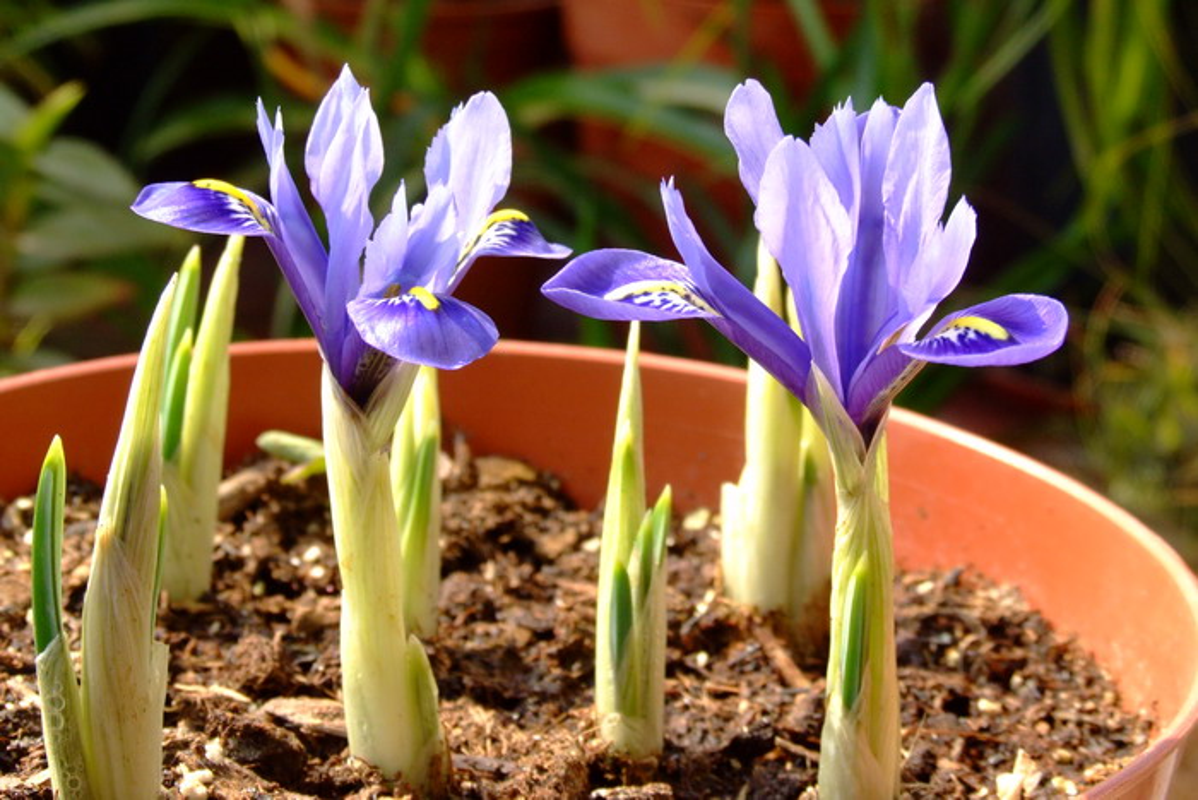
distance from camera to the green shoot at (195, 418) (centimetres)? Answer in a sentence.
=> The camera sees the green shoot at (195, 418) at a depth of 37.5 cm.
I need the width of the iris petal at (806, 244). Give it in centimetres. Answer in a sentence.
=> The true width of the iris petal at (806, 244) is 1.1 cm.
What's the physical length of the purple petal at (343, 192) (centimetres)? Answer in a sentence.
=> The longest side of the purple petal at (343, 192) is approximately 4.1 cm.
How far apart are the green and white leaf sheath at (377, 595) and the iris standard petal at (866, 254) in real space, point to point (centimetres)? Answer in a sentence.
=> The actual distance between the green and white leaf sheath at (377, 595) and the iris standard petal at (866, 254) is close to 8.3 cm.
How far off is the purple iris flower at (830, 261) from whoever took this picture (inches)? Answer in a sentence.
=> Relative to the camera, the purple iris flower at (830, 261) sits at a depth of 11.6 in.
